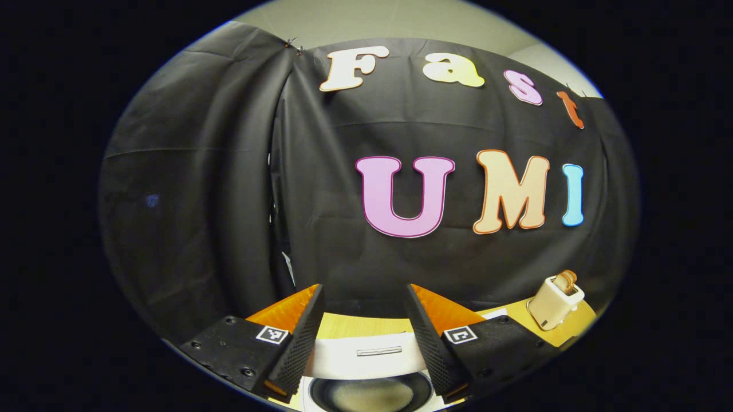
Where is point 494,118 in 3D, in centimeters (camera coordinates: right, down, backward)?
(40.6, -32.7, -40.6)

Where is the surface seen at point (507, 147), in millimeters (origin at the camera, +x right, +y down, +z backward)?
(437, -219, -413)

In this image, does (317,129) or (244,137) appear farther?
(317,129)

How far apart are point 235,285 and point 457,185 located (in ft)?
2.43

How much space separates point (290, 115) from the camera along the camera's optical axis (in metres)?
0.49

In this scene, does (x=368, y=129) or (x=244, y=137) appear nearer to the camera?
(x=244, y=137)

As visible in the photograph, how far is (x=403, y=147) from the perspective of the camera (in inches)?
19.88

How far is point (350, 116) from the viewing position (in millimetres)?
527

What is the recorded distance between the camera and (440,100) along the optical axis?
17.27 inches

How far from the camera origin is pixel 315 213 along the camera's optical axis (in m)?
0.55

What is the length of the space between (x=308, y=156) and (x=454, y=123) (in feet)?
1.52

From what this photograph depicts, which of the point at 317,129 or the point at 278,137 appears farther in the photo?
the point at 317,129

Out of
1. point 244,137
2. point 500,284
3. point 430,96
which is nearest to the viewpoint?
point 244,137

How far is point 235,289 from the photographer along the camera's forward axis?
393 millimetres

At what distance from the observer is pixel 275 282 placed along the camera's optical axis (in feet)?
1.70

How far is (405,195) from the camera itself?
0.54m

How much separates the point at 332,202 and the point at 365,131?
273 millimetres

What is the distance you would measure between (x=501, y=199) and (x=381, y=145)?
0.42 metres

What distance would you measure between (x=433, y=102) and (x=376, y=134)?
0.729 feet

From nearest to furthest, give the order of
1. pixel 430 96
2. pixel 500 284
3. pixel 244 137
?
pixel 244 137
pixel 430 96
pixel 500 284

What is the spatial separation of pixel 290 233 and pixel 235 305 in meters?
0.34

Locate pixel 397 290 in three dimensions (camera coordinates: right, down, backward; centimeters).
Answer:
(10.8, 32.4, -57.8)

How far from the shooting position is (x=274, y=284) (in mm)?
511
